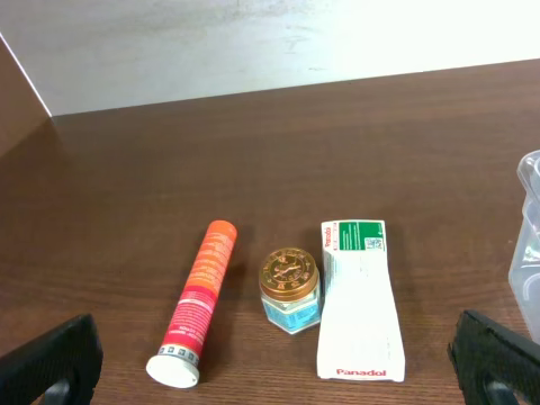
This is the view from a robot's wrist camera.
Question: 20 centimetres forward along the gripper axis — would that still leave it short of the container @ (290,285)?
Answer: no

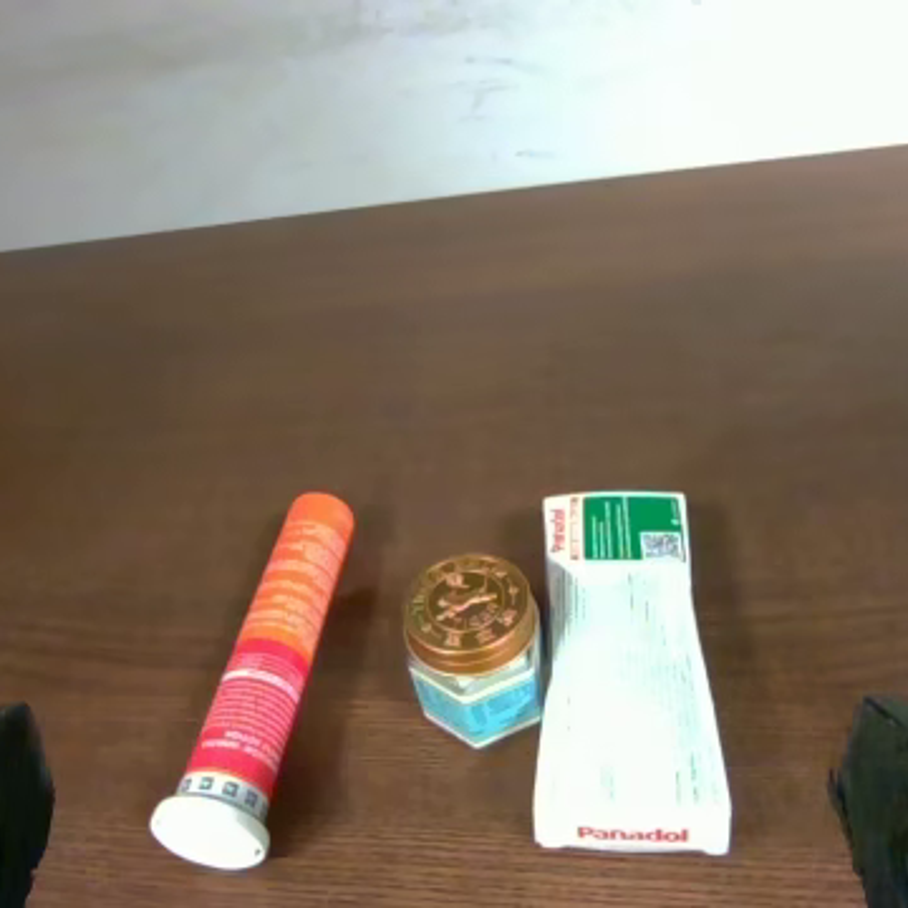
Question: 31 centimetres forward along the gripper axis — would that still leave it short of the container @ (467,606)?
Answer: no

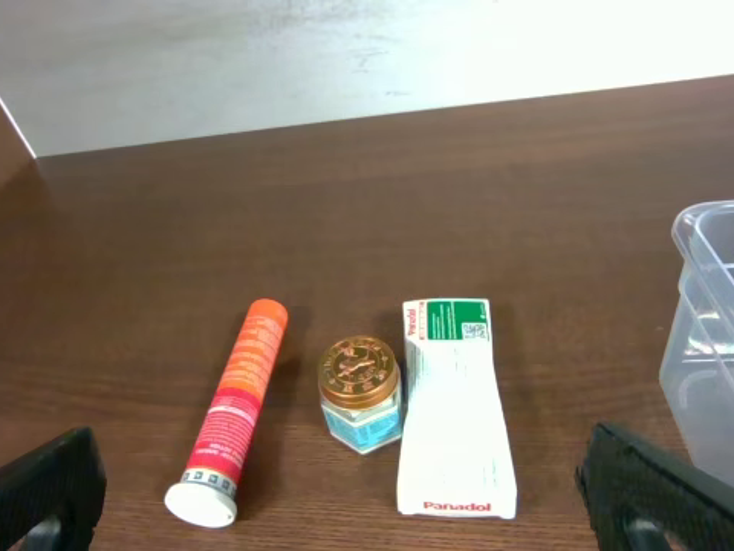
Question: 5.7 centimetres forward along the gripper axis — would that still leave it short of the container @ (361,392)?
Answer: yes

